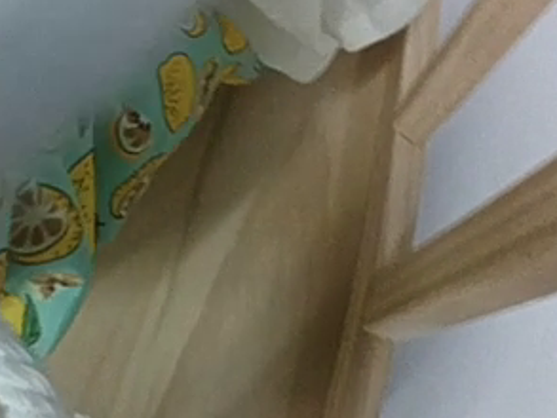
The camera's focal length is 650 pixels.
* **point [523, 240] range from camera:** 14 centimetres.
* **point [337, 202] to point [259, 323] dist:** 7 centimetres.
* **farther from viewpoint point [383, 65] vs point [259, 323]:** Point [383, 65].
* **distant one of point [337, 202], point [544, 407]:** Point [544, 407].
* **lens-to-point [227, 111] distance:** 30 centimetres.
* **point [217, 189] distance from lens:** 29 centimetres.
